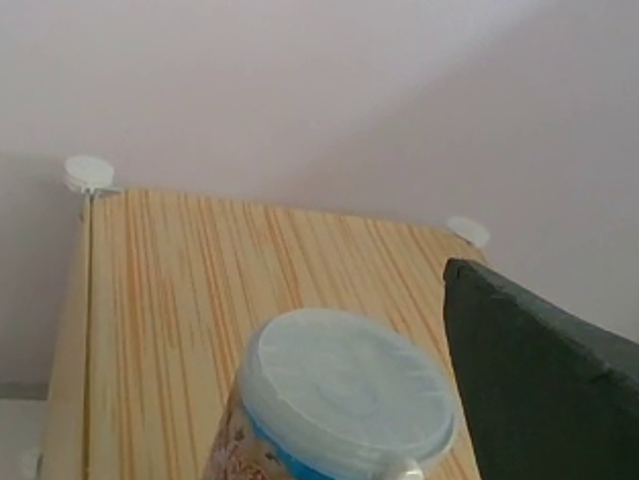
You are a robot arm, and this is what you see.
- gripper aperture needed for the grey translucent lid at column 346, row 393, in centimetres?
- ~6.1 centimetres.
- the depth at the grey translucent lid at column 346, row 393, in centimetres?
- ~22.3 centimetres.
